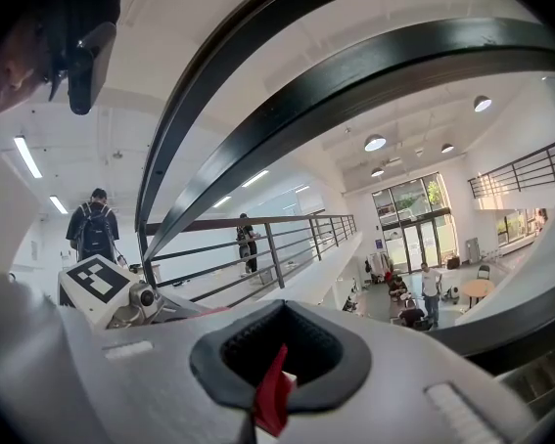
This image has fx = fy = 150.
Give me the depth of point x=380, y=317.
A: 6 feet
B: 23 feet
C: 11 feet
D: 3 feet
C
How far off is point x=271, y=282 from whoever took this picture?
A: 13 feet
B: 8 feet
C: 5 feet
C
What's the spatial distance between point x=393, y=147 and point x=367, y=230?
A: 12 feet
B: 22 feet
A
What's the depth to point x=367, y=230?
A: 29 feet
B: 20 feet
B
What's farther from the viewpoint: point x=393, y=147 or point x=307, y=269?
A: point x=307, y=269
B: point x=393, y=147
B
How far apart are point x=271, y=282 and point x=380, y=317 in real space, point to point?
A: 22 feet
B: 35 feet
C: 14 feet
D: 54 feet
C
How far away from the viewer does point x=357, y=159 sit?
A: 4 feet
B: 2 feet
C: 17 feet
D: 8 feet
C
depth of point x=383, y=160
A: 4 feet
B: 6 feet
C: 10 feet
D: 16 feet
D
